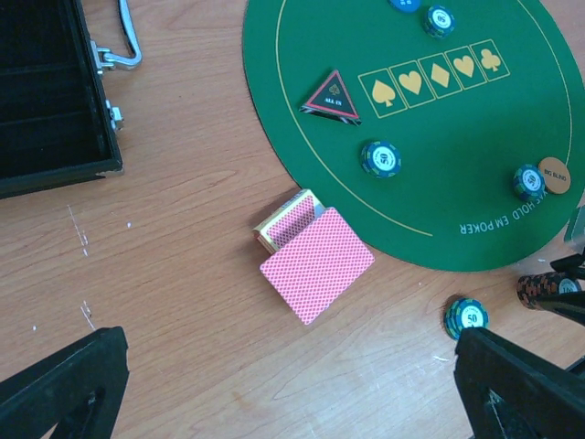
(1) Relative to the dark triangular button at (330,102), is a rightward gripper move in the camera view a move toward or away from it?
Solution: Toward.
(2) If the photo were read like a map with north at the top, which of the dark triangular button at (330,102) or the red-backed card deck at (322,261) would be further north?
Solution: The dark triangular button.
